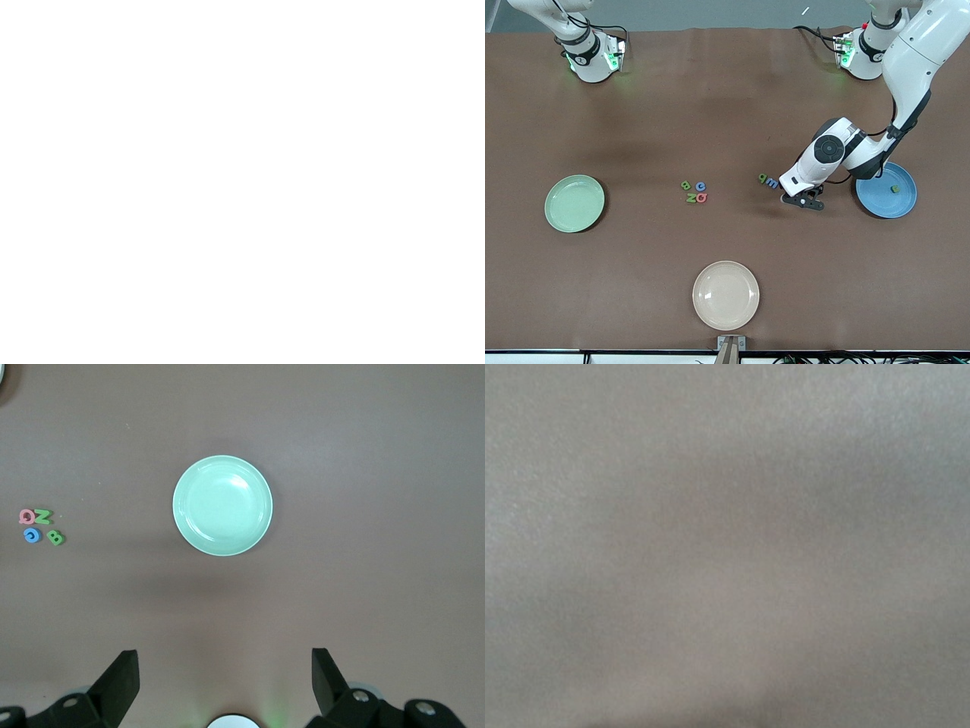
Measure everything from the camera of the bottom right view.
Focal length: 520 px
From where the picture was taken, the point at <786, 518> is about 147 millimetres away.
Seen from the camera, the point at <905, 676> lies at a depth of 153 millimetres.
The distance between the camera and the point at <821, 376> comes out to 146 millimetres.
From where the picture was taken, the point at <509, 470> is about 141 millimetres away.
